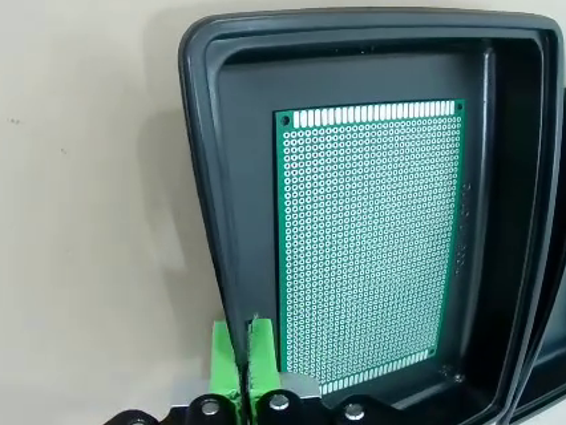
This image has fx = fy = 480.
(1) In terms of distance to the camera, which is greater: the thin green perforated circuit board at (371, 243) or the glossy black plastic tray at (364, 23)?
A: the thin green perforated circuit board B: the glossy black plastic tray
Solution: A
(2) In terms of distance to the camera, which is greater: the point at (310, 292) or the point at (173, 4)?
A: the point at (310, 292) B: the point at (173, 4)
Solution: A
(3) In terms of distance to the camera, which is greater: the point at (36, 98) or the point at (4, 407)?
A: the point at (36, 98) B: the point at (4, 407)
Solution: B
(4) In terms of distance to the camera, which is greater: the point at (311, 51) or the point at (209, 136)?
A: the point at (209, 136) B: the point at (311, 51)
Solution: B
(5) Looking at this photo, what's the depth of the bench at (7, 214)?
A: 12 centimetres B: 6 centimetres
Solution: A
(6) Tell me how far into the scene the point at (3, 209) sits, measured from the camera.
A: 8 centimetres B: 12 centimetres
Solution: B
